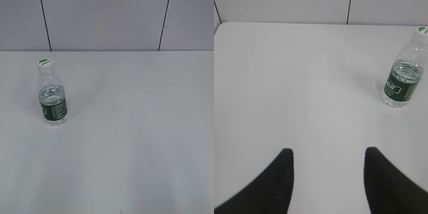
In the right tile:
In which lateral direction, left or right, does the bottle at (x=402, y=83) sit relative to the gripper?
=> right
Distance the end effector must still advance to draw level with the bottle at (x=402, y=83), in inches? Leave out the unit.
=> 12
